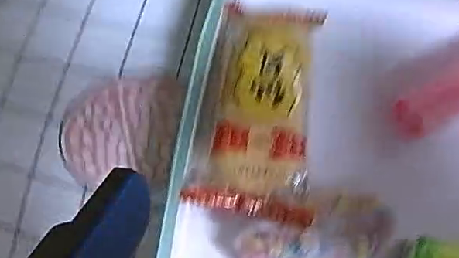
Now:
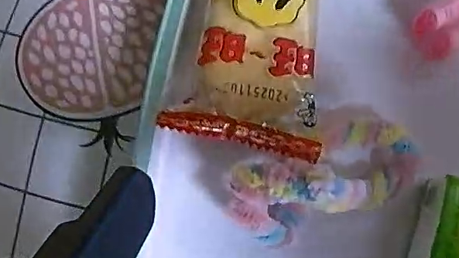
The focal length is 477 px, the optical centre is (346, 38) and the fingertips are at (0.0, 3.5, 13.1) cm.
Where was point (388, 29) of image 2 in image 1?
[370, 112]
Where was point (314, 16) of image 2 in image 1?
[305, 108]
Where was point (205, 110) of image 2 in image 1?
[219, 186]
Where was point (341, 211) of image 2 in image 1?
out of view
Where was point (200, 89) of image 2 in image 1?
[214, 171]
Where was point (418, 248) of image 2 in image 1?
out of view
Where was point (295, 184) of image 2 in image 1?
[290, 246]
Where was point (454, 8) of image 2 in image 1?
[430, 90]
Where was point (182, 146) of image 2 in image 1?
[201, 215]
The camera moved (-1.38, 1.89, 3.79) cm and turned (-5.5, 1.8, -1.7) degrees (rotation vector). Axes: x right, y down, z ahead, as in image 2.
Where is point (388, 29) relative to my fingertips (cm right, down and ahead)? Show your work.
Same point in image 1: (370, 112)
Lens distortion: small
Corrected for the turn = (370, 112) rotated by (5.5, -1.8, 1.7) degrees = (353, 66)
Shift in y = 66 - 29 = 37 px
Pixels from centre = 66 - 38 = 28 px
Depth = (focal length * move down - pixels from centre * move ahead) / shift = (477 * 1.89 - 28 * 3.79) / 37 = (901.53 - 106.12) / 37 = 795.41 / 37 = 21.5 cm
Right of the camera = (x - centre x) * depth / focal length = (388 - 346) * 21.5 / 477 = 1.9 cm
Down from the camera = (y - centre y) * depth / focal length = (29 - 38) * 21.5 / 477 = -0.4 cm
Offset = (right, down, depth) - fingertips = (1.9, -0.4, 21.5) - (0.0, 3.5, 13.1) = (1.9, -3.9, 8.4) cm
Between the fingers? no
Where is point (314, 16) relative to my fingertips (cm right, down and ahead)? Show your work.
Same point in image 1: (305, 108)
Lens distortion: small
Corrected for the turn = (305, 108) rotated by (5.5, -1.8, 1.7) degrees = (289, 60)
Shift in y = 60 - 16 = 44 px
Pixels from centre = 60 - 38 = 22 px
Depth = (focal length * move down - pixels from centre * move ahead) / shift = (477 * 1.89 - 22 * 3.79) / 44 = (901.53 - 83.38) / 44 = 818.15 / 44 = 18.6 cm
Right of the camera = (x - centre x) * depth / focal length = (314 - 346) * 18.6 / 477 = -1.2 cm
Down from the camera = (y - centre y) * depth / focal length = (16 - 38) * 18.6 / 477 = -0.9 cm
Offset = (right, down, depth) - fingertips = (-1.2, -0.9, 18.6) - (0.0, 3.5, 13.1) = (-1.2, -4.4, 5.5) cm
Between the fingers? no
